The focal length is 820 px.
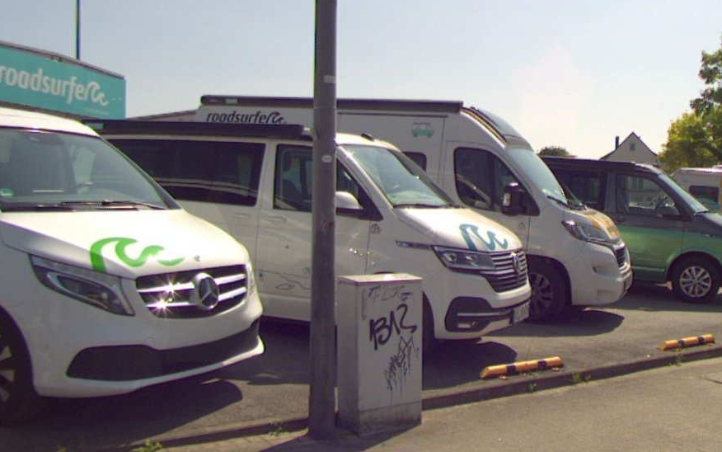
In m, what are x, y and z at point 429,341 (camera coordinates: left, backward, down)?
(-0.60, -6.94, 0.95)

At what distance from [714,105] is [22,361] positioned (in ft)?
174

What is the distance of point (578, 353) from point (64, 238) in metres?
4.80

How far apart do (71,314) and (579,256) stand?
238 inches

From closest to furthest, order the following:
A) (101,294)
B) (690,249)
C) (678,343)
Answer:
(101,294) < (678,343) < (690,249)

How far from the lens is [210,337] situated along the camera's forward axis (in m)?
5.39

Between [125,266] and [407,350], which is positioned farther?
[407,350]

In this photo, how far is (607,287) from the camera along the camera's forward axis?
9221 mm

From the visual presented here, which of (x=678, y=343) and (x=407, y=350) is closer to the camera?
(x=407, y=350)

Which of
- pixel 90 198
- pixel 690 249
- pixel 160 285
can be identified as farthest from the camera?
pixel 690 249

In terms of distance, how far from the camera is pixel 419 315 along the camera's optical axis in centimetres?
562

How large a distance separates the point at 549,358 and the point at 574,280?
242 centimetres

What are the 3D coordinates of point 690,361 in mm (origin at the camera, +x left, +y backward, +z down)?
(-3306, -7976, 1302)

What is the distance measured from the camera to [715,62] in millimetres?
52285

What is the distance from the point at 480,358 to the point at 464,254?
102cm

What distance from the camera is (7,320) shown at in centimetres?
493

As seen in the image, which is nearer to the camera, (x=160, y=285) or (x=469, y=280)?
(x=160, y=285)

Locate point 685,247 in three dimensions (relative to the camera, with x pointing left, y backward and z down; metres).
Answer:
(-4.76, -11.70, 0.30)

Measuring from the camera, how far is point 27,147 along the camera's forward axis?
20.0ft

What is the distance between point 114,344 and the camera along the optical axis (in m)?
4.83

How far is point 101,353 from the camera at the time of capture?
4.82 m

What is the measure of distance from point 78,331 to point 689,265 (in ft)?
31.0

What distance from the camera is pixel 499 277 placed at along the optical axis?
22.7 ft
